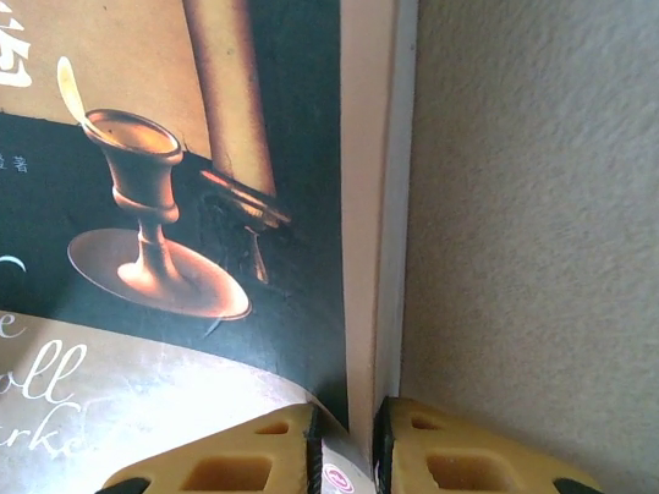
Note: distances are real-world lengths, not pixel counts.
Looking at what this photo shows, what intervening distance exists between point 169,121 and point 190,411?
0.234ft

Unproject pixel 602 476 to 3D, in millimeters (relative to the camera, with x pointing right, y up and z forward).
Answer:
(39, -33, 66)

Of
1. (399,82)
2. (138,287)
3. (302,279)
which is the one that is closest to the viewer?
(399,82)

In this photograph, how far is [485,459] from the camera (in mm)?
69

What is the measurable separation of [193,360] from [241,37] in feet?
0.236

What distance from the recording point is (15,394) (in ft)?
0.409

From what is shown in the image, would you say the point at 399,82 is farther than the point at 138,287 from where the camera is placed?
No

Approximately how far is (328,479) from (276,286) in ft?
0.142

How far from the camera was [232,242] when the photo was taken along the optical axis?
88 millimetres

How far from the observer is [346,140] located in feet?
0.219

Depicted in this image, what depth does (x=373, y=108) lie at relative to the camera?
63mm

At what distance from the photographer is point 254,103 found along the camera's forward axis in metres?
0.073

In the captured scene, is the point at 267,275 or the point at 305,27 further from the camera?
the point at 267,275

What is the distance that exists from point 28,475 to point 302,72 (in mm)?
132

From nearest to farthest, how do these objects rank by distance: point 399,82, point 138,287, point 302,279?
1. point 399,82
2. point 302,279
3. point 138,287

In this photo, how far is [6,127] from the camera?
0.096 metres

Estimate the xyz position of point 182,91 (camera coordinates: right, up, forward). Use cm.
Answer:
(-2.4, 2.5, 7.8)

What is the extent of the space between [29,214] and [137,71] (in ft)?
0.153

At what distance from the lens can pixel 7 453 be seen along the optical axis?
128 mm

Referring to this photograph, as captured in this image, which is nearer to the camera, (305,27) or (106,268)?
(305,27)

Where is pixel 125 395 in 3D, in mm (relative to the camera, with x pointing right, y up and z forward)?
(-51, -37, 122)

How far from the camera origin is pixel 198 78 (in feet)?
0.249

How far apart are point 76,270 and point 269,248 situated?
5.3 cm
